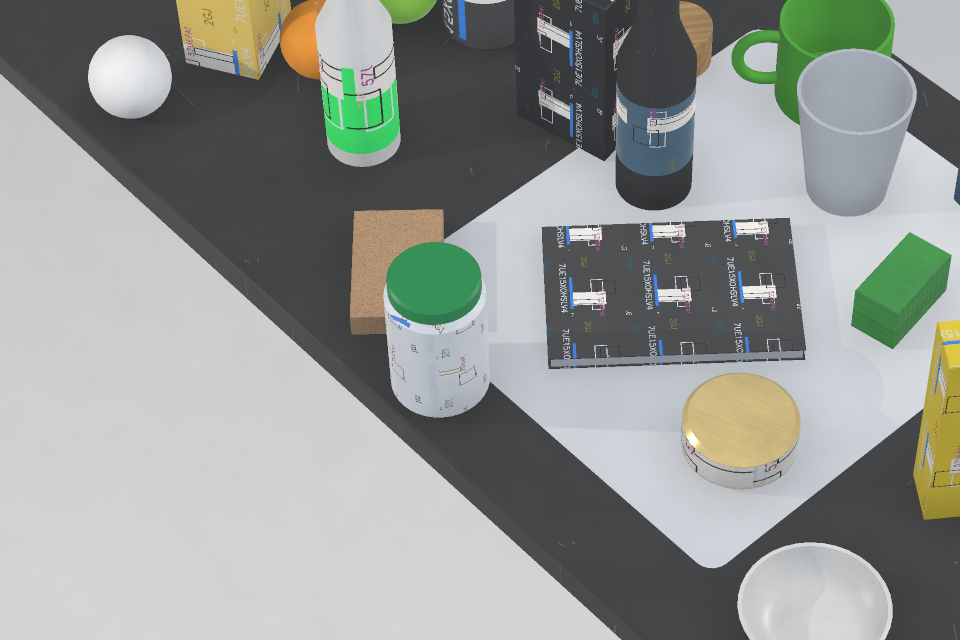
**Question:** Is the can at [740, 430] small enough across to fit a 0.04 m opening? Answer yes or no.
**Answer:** no

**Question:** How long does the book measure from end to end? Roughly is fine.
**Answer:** about 0.2 m

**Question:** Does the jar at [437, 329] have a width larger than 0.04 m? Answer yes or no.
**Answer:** yes

